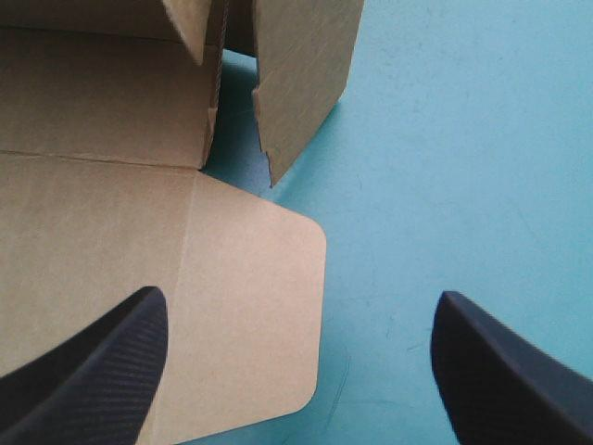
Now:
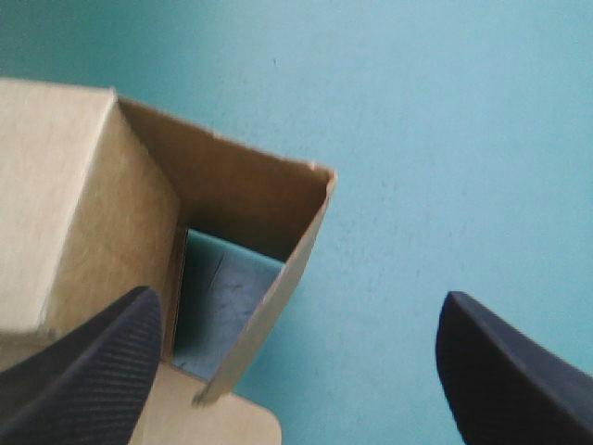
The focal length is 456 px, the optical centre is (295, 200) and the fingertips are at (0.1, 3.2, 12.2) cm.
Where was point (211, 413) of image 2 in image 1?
[254, 219]
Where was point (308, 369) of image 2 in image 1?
[352, 183]
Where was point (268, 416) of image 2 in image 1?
[312, 225]
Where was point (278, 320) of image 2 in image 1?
[320, 138]
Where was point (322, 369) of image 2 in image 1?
[367, 182]
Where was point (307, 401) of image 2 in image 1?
[352, 212]
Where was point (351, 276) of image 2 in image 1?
[396, 99]
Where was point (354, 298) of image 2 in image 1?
[399, 119]
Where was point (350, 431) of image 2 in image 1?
[397, 239]
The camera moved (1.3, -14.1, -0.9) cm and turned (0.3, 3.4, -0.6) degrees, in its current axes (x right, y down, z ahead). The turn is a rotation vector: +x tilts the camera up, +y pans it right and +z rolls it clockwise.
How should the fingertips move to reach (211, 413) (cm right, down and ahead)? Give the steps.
In image 1: (254, 219)
Lens distortion: small
Corrected for the turn = (254, 219) rotated by (-0.3, -3.4, 0.6) degrees = (226, 221)
Parallax in y = 221 − 413 = -192 px
Pixels from centre = 221 − 200 = 21 px
Depth = (focal length × move down − pixels from centre × move ahead) ÷ parallax = (456 × (-14.1) − 21 × (-0.9)) ÷ (-192) = (-6429.6 − (-18.9)) ÷ (-192) = -6410.7 ÷ (-192) = 33.4 cm
Right of the camera ≈ -6.0 cm
Down from the camera ≈ 15.4 cm
Offset = (right, down, depth) − fingertips = (-6.0, 15.4, 33.4) − (0.1, 3.2, 12.2) = (-6.1, 12.2, 21.2) cm
Between the fingers? no
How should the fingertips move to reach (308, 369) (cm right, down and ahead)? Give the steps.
In image 1: (352, 183)
Lens distortion: small
Corrected for the turn = (352, 183) rotated by (-0.3, -3.4, 0.6) degrees = (325, 186)
Parallax in y = 186 − 369 = -183 px
Pixels from centre = 186 − 200 = -14 px
Depth = (focal length × move down − pixels from centre × move ahead) ÷ parallax = (456 × (-14.1) − (-14) × (-0.9)) ÷ (-183) = (-6429.6 − 12.6) ÷ (-183) = -6442.2 ÷ (-183) = 35.2 cm
Right of the camera = (x − centre x) × depth ÷ focal length = (308 − 295) × 35.2 ÷ 456 = 1.0 cm
Down from the camera = (y − centre y) × depth ÷ focal length = (369 − 200) × 35.2 ÷ 456 = 13.0 cm
Offset = (right, down, depth) − fingertips = (1.0, 13.0, 35.2) − (0.1, 3.2, 12.2) = (0.9, 9.8, 23.0) cm
Between the fingers? no
